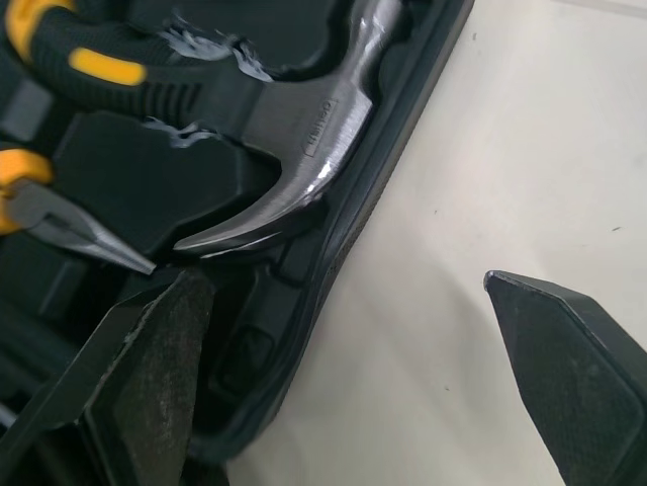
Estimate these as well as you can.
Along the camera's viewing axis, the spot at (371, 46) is 11.9 cm out.
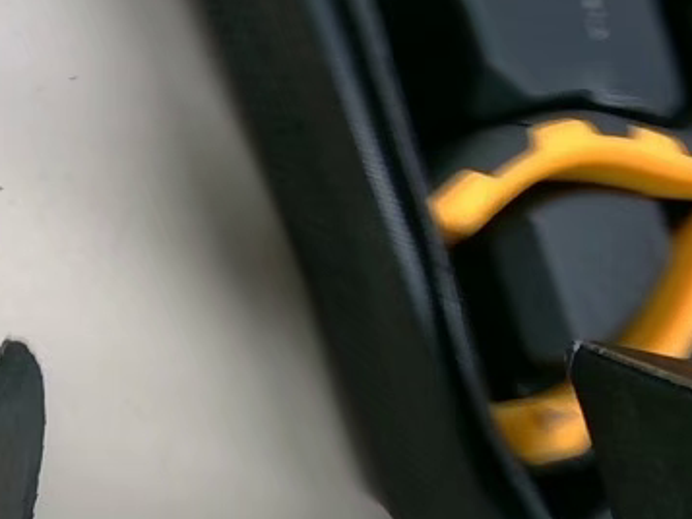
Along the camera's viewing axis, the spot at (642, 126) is 13.8 cm out.
